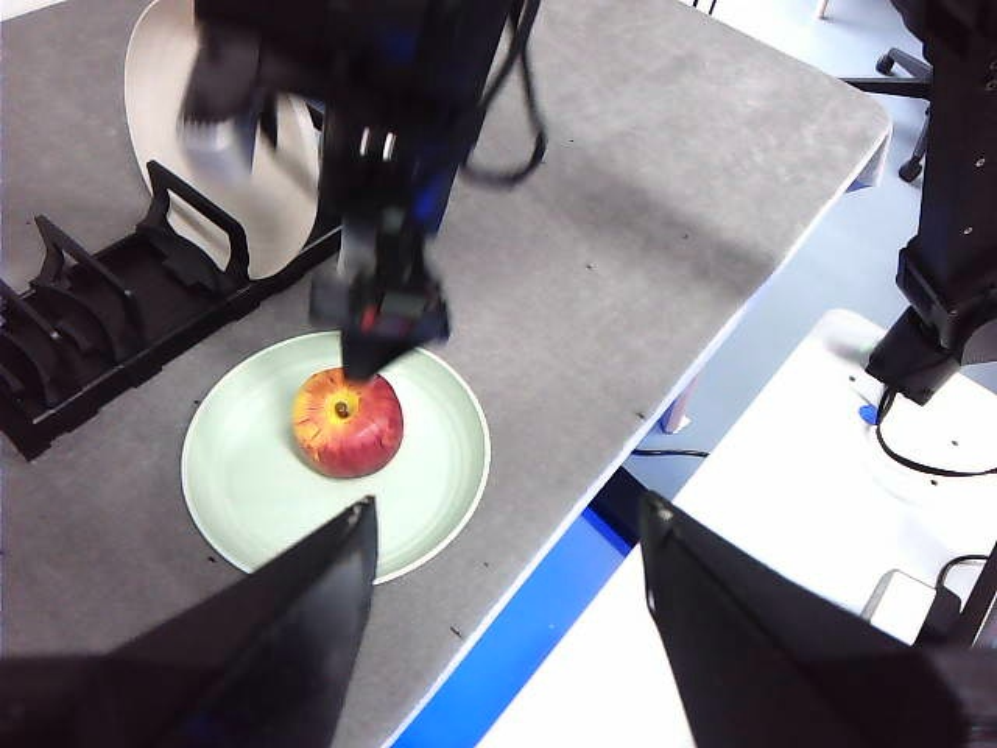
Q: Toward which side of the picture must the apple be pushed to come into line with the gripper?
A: right
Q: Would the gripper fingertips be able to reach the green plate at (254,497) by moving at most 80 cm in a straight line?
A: yes
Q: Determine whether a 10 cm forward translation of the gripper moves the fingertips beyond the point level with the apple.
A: no
